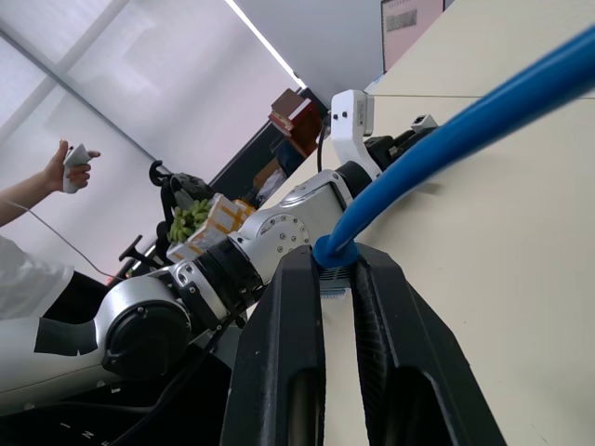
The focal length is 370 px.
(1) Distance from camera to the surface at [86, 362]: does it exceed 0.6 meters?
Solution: nope
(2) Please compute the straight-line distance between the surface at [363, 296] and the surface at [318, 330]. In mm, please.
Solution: ~17 millimeters
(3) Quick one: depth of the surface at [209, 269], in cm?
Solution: ~29.9 centimeters
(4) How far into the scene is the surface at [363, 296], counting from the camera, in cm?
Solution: ~7.6 centimeters
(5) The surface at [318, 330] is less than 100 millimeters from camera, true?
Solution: yep
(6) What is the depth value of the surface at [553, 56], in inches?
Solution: ~1.7 inches
